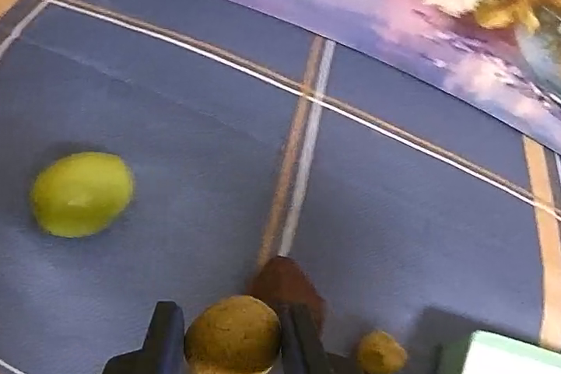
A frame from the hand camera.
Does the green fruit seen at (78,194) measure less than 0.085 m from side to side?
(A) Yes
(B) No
A
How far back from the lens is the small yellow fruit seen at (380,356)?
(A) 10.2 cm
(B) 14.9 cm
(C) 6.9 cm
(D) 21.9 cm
D
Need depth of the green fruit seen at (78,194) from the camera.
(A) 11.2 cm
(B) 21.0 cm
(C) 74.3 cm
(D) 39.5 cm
B
